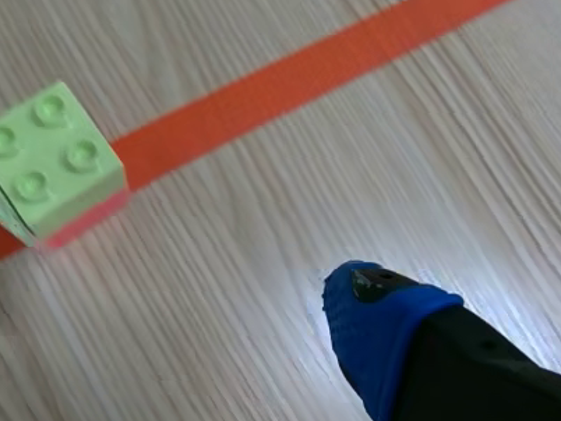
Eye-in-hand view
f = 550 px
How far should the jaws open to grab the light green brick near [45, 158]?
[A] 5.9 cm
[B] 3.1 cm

B

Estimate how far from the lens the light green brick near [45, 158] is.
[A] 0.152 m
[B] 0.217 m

A

